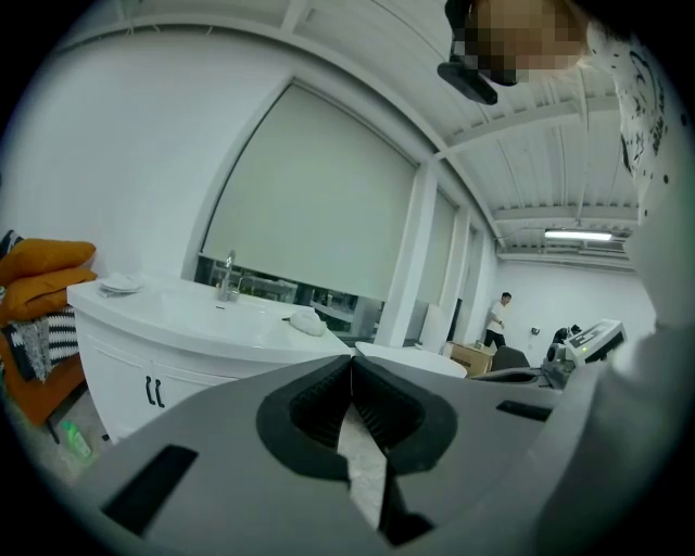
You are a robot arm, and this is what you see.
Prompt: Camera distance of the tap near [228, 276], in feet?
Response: Somewhere near 2.3 ft.

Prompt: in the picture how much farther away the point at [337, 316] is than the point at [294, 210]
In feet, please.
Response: The point at [337, 316] is 3.0 ft farther back.

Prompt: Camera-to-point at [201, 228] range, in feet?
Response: Roughly 2.4 ft from the viewpoint.

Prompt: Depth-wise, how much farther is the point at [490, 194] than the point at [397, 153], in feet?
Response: It's 1.6 ft deeper.

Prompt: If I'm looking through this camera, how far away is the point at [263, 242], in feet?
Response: It's about 3.2 ft away.

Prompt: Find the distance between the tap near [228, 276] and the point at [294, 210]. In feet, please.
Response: 2.0 ft or so.

